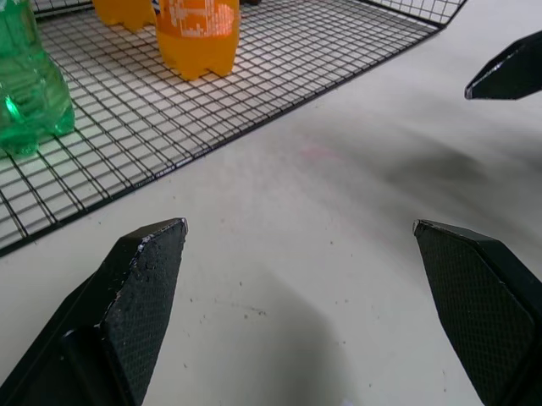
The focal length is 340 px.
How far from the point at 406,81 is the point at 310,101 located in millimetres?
91

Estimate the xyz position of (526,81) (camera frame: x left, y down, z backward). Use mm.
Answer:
(-121, -58, -156)

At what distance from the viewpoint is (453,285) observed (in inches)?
3.20

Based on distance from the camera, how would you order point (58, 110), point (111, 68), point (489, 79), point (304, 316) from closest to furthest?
point (304, 316)
point (489, 79)
point (58, 110)
point (111, 68)

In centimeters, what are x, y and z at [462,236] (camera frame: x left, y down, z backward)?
(-4.5, 0.8, -7.8)

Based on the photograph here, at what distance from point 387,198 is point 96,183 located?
0.499 ft

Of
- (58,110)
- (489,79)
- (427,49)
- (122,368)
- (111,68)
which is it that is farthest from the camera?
(427,49)

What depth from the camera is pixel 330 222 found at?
0.163m

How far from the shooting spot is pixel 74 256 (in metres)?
0.140

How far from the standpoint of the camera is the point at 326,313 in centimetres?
13.0

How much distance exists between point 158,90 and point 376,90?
16.3cm

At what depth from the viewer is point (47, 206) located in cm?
16.0

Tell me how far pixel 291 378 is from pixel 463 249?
7.1 cm

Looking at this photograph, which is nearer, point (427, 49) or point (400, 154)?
point (400, 154)

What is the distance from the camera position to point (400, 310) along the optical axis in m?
0.132

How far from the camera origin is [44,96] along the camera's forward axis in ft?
0.574

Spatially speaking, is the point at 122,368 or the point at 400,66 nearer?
the point at 122,368

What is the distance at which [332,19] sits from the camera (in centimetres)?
35.9

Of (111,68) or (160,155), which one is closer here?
(160,155)

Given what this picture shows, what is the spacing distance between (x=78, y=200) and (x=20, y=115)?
55 millimetres

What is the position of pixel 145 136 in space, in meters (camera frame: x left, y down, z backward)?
(0.076, -0.041, -0.203)

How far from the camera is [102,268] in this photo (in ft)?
0.223

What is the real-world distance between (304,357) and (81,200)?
0.128 m
